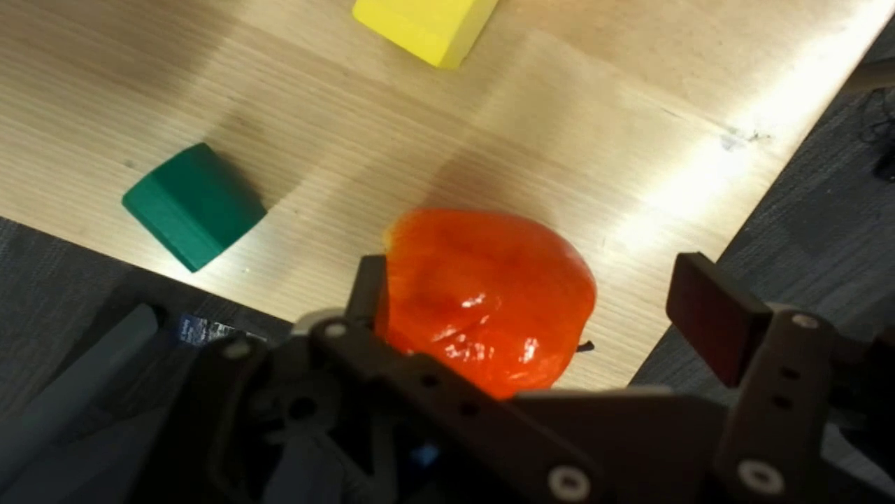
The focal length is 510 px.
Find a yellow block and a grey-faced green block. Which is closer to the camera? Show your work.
Yellow block: pixel (433, 26), depth ≈ 18.7 cm
Grey-faced green block: pixel (194, 204), depth ≈ 20.8 cm
Comparison: 18.7 < 20.8
Answer: yellow block
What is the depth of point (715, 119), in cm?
23.0
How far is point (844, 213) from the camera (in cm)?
113.6
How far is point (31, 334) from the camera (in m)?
1.20
